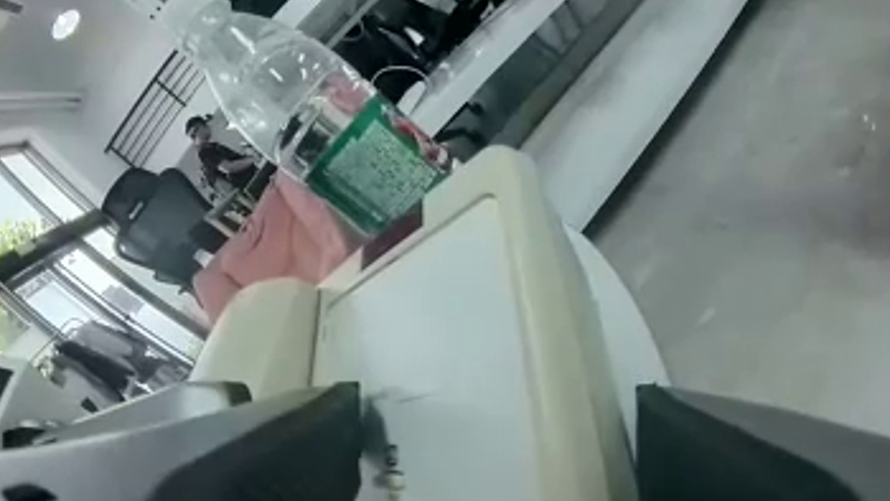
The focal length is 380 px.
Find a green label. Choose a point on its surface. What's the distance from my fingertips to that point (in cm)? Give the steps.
Where the fingertips would meet: pixel (460, 380), depth ≈ 10.7 cm
Green label: pixel (369, 174), depth ≈ 17.3 cm
Forward = object depth - fingertip depth = 17.3 - 10.7 = 6.6 cm
Right of the fingertips ≈ -4.6 cm
Down from the fingertips ≈ -6.6 cm
Total distance = sqrt(forward^2 + right^2 + down^2) = sqrt(6.6^2 + (-4.6)^2 + (-6.6)^2) = 10.4 cm
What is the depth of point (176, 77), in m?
5.42
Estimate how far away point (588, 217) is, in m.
1.03
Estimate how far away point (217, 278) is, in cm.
119.1
